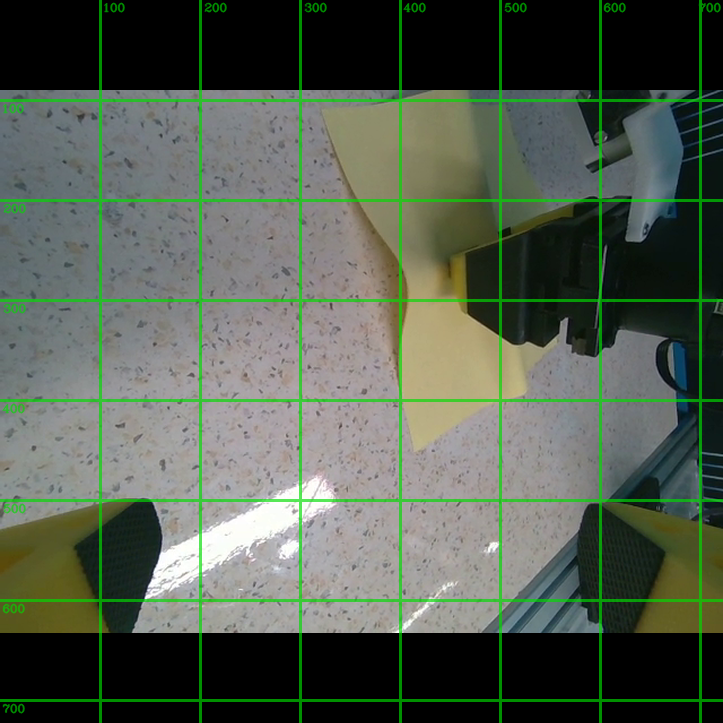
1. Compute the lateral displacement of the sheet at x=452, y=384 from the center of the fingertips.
2 inches to the right
